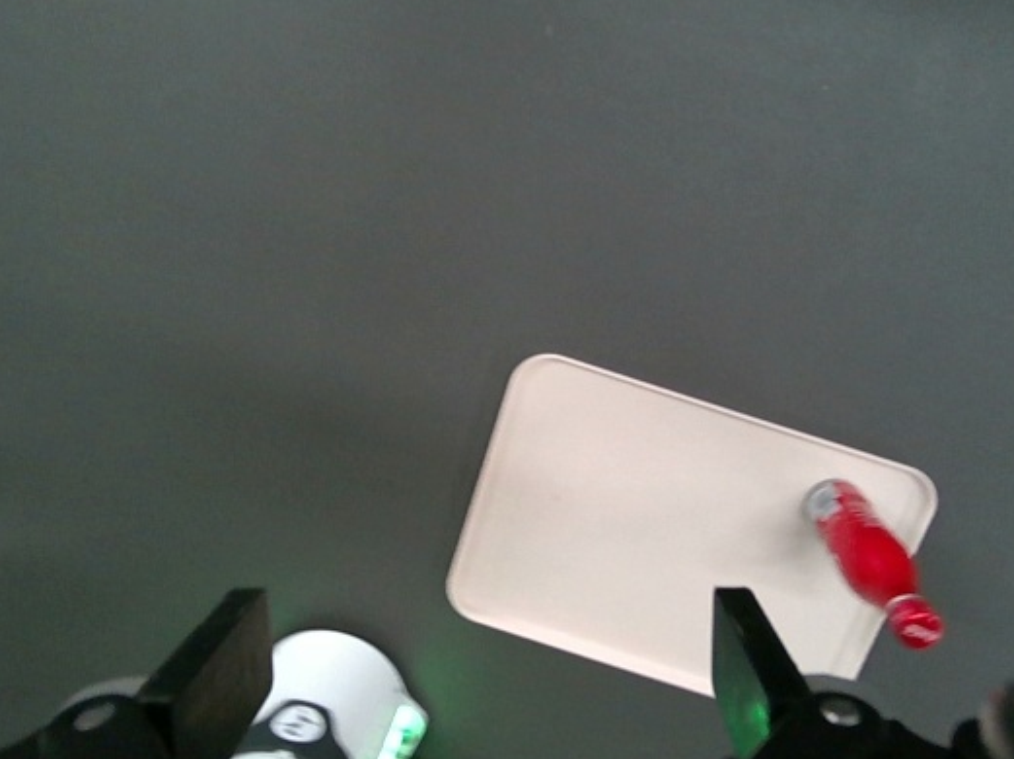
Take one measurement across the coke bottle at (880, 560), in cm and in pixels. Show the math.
True size ≈ 4.9 cm
Endpoints: (849, 586), (902, 543)
Size in pixels = sqrt((902 - 849)^2 + (586 - 543)^2) = 68 px
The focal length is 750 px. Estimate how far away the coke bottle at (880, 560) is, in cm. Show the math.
Distance from the camera = focal length * true size / size in pixels = 750 * 4.9 / 68 = 54.0 cm
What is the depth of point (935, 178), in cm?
58.4
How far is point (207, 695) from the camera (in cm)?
11.3
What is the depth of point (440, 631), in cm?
69.9
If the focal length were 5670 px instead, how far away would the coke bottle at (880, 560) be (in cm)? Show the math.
Distance from the camera = focal length * true size / size in pixels = 5670 * 4.9 / 68 = 408.6 cm
